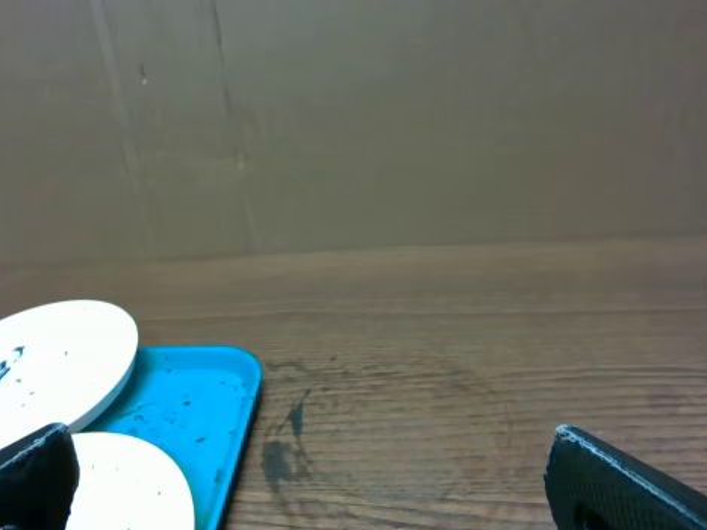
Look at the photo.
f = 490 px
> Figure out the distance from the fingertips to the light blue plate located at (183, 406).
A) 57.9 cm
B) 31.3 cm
B
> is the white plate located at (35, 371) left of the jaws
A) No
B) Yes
B
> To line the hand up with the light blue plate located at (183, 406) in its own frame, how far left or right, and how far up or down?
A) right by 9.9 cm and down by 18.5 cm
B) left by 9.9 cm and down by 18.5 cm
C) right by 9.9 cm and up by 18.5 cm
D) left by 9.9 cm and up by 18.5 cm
B
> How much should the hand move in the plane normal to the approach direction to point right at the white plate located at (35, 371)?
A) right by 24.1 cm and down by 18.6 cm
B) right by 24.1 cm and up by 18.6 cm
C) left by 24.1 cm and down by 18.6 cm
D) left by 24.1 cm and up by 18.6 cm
C
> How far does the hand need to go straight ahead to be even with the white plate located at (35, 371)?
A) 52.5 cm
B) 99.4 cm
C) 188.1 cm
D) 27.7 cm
D
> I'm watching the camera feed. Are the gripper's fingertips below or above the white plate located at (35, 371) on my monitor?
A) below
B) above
A
